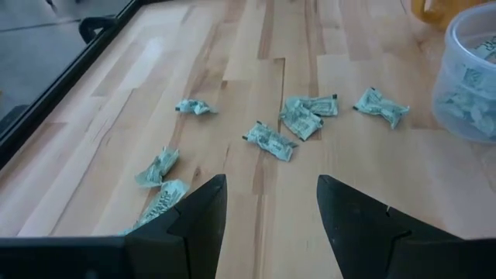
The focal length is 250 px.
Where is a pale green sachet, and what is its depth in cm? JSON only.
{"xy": [373, 105], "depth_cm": 26.9}
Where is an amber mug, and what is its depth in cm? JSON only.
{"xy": [436, 15], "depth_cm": 32.3}
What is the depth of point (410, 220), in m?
0.07
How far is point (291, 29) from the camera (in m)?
0.41
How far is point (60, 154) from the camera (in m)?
0.32
